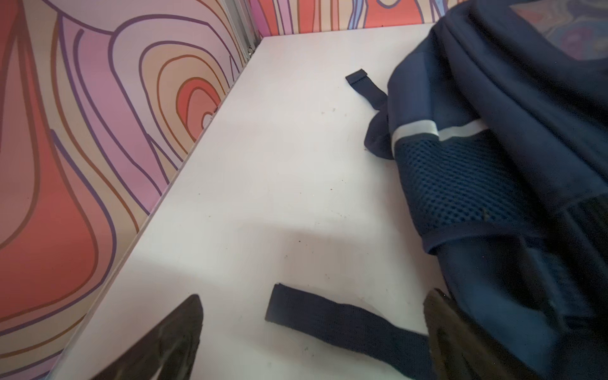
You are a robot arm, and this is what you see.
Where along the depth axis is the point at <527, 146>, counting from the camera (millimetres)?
~112 millimetres

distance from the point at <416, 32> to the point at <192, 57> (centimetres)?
~34.8 centimetres

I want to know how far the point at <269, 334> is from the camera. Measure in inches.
~6.1 inches

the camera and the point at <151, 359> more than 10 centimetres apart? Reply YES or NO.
NO

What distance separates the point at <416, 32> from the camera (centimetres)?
~32.5 centimetres

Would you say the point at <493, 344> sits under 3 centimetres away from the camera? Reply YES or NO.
NO

